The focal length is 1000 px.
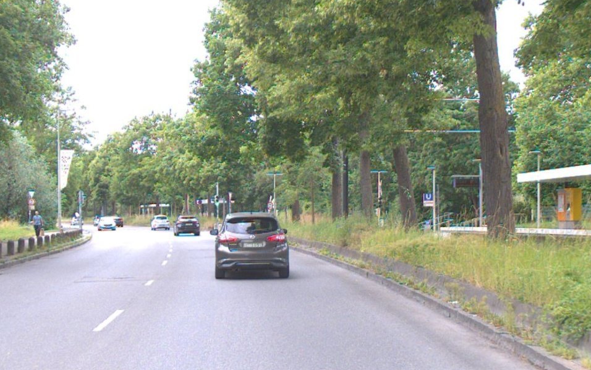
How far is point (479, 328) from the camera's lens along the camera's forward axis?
13.2 meters

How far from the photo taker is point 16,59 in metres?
31.4

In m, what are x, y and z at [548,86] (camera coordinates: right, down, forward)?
(17.54, -6.47, 69.73)

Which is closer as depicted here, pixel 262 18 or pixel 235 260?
pixel 262 18

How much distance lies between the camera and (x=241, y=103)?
5826 centimetres

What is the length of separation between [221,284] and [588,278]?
11.3 m

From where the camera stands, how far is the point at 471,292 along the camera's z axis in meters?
15.8

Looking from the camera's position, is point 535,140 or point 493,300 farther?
point 535,140

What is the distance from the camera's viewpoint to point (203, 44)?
64.2m

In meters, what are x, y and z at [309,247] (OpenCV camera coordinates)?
(0.55, 2.35, 39.62)

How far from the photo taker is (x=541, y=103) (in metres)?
63.7

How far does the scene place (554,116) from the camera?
63.5 meters

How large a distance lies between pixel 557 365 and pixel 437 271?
869 centimetres

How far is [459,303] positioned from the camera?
50.7 feet

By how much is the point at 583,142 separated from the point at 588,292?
49261 millimetres

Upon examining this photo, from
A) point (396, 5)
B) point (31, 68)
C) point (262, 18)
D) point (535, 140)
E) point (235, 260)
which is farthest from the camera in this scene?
point (535, 140)

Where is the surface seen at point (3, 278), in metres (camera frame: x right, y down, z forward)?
(-7.71, 2.35, 26.13)

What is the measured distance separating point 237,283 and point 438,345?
36.7 ft

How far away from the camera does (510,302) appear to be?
13384mm

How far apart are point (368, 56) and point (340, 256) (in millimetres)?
13113

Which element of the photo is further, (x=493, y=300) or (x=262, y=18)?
(x=262, y=18)

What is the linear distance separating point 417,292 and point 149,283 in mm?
7314

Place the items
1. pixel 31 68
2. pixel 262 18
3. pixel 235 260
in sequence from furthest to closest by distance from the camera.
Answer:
pixel 31 68, pixel 235 260, pixel 262 18
